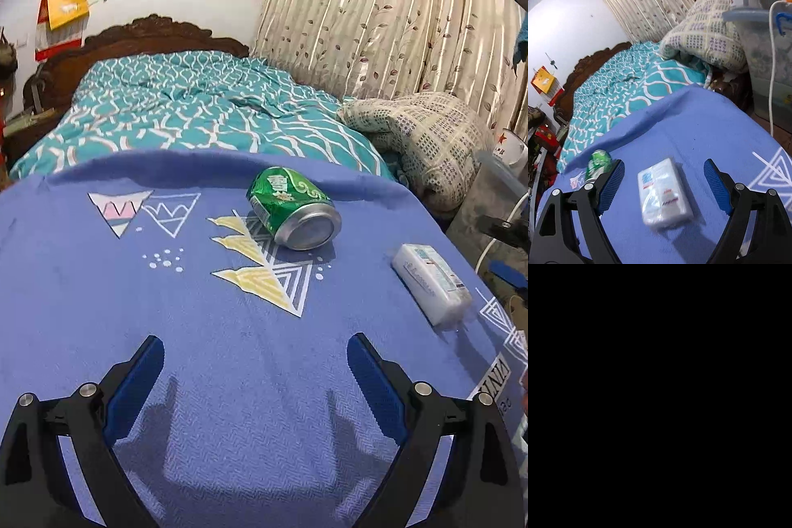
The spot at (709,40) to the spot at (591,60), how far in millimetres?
~1912 mm
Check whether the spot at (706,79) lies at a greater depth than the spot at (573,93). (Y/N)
N
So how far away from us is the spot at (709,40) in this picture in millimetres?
~245 mm
